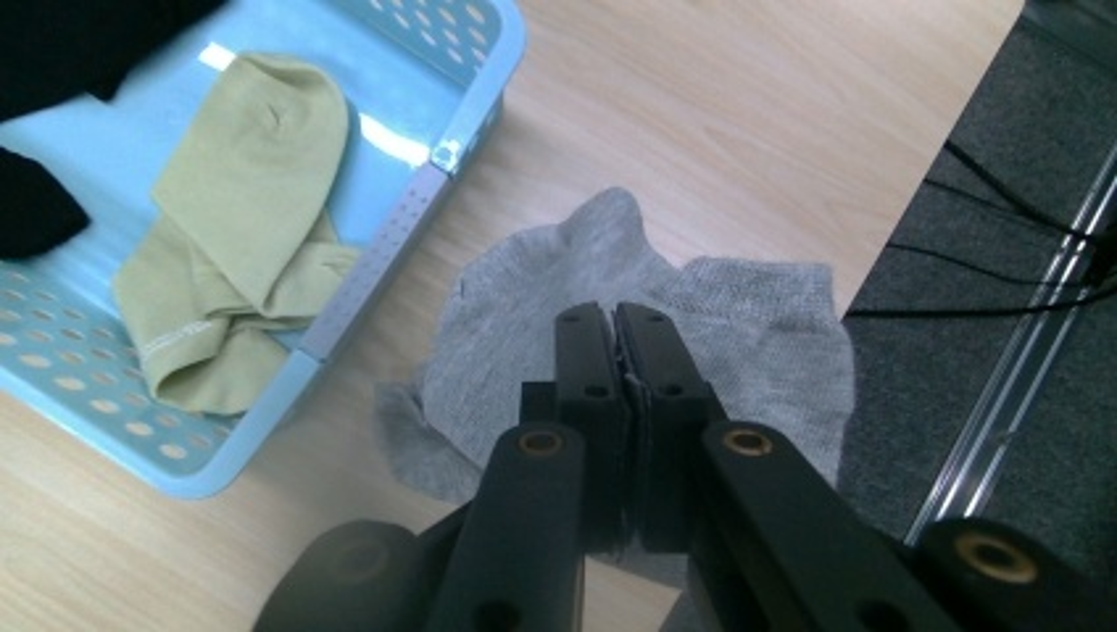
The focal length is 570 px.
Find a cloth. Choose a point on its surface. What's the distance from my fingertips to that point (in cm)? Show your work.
Where the fingertips would meet: at (602, 348), depth ≈ 11.2 cm
Cloth: at (235, 269), depth ≈ 25.9 cm
Ahead = object depth - fingertip depth = 25.9 - 11.2 = 14.7 cm
Right of the fingertips ≈ -15.5 cm
Down from the fingertips ≈ -2.7 cm
Total distance = √(ahead² + right² + down²) = √(14.7² + (-15.5)² + (-2.7)²) = 21.5 cm
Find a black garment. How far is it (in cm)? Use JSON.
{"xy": [75, 43], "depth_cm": 26.8}
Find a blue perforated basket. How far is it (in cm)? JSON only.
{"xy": [420, 56], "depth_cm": 28.3}
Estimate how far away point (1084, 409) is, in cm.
96.6
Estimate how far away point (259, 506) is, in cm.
27.7
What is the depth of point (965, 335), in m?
0.961
